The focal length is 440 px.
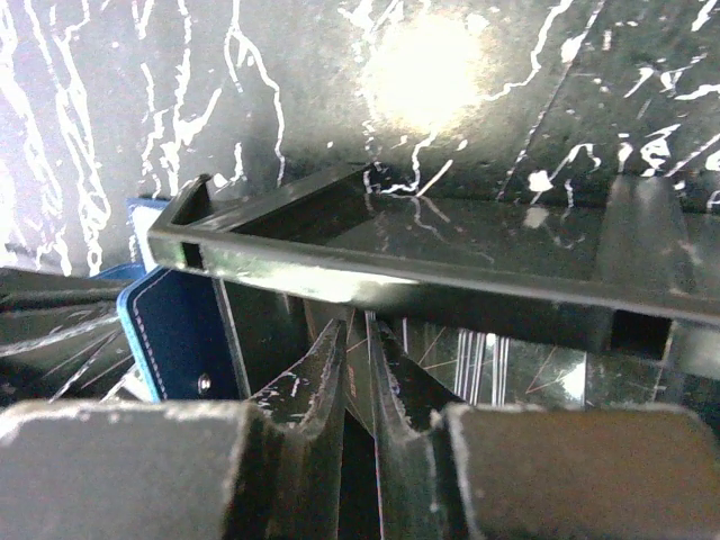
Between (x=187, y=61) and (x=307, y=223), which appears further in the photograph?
(x=187, y=61)

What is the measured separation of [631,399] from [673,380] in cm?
1.3

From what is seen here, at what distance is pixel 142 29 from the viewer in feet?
0.605

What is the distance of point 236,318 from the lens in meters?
0.153

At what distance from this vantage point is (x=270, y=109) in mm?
170

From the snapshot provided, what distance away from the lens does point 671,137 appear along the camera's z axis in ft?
0.371

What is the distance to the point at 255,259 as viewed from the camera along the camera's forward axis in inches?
3.87

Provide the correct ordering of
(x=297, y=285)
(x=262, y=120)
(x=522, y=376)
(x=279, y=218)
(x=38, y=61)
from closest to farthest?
(x=297, y=285)
(x=279, y=218)
(x=522, y=376)
(x=262, y=120)
(x=38, y=61)

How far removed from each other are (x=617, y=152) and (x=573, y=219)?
2.3 cm

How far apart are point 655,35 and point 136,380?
23.3 centimetres

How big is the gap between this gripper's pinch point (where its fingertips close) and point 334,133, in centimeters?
7.2

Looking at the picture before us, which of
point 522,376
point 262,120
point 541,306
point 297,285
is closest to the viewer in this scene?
point 541,306

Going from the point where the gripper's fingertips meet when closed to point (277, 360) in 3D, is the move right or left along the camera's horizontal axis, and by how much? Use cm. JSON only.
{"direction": "left", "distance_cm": 3.2}

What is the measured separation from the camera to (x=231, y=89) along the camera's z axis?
175 millimetres

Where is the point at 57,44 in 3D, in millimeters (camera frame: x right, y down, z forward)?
(-151, -113, 214)

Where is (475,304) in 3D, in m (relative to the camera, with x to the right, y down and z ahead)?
(0.019, 0.005, 0.077)

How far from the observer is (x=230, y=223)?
11.4cm

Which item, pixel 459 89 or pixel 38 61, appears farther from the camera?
pixel 38 61

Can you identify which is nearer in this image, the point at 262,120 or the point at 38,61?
the point at 262,120

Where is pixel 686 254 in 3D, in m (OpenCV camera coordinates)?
(0.060, -0.004, 0.081)

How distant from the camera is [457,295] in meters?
0.078

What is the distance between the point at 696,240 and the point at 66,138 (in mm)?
290

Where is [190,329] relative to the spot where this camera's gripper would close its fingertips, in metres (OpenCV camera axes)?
(-0.060, 0.000, 0.007)

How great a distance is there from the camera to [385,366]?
0.101 meters

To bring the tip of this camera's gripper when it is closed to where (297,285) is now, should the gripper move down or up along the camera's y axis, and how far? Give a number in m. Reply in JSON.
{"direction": "up", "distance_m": 0.017}

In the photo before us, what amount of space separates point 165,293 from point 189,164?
0.275 ft

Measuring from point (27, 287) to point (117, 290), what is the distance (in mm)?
33
